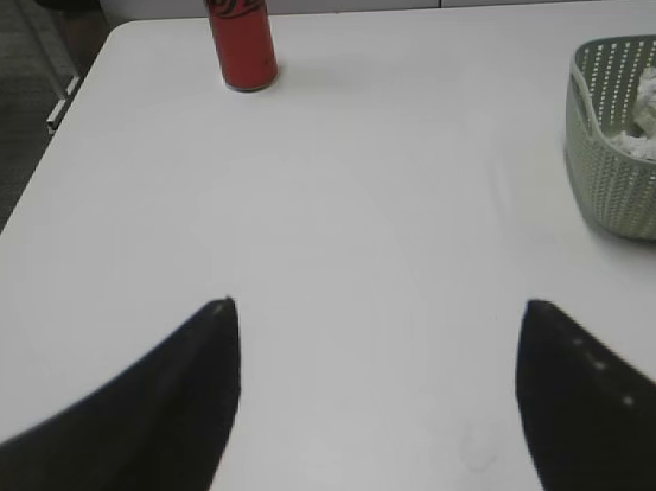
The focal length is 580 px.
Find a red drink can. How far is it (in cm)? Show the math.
Position in the image: (236, 8)
Edge pixels: (208, 15), (266, 3)
Apparent span = √((266 - 208)² + (15 - 3)²) = 59 px
Physical span ≈ 5.3 cm
Depth = focal length × physical span / apparent span = 580 × 5.3 / 59 = 52.1 cm
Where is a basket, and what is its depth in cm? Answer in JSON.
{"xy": [649, 202], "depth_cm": 38.9}
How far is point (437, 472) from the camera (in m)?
0.33
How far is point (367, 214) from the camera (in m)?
0.47
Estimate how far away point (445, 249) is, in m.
0.45
